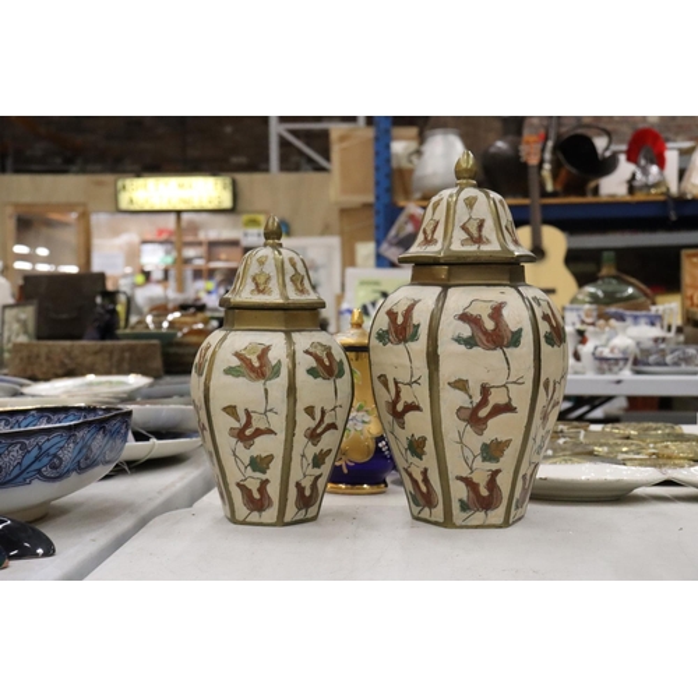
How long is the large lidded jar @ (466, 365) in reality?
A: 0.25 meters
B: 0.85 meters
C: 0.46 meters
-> C
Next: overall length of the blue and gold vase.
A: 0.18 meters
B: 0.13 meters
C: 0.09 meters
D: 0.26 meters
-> D
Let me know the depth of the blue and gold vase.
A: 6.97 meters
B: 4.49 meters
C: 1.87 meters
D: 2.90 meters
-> C
